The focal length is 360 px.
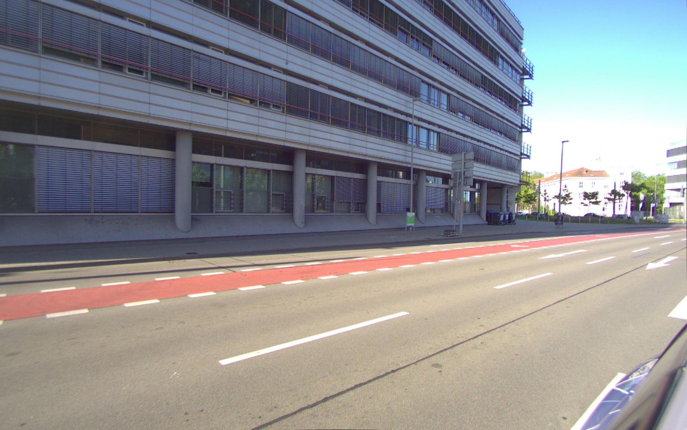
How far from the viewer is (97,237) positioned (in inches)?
477

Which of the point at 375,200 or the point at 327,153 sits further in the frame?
the point at 375,200

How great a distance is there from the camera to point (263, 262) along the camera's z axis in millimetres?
10612

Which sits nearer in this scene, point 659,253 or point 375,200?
point 659,253

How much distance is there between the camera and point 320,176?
2073cm

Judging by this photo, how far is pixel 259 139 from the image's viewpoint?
16.1m

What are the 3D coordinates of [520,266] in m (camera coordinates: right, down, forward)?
(5.14, 1.50, 10.08)

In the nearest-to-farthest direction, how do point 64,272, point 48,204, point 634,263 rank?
point 64,272
point 634,263
point 48,204

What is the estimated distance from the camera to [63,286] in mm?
6972

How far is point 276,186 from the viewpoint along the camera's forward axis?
18480 mm

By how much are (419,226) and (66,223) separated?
20805 mm

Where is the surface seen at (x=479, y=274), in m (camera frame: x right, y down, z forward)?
(3.46, 1.50, 8.73)

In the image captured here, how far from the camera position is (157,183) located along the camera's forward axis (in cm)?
1411

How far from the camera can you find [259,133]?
16.0m

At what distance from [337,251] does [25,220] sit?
1026 cm

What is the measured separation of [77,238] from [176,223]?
3262mm

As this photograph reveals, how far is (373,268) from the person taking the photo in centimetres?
962

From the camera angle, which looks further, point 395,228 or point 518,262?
point 395,228

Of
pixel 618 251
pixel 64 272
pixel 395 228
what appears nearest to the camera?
pixel 64 272

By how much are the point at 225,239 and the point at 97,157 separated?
551 cm

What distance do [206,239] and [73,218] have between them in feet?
14.9

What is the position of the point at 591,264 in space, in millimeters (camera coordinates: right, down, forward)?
(7453, 1523, 10470)

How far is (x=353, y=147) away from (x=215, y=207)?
8.40 metres
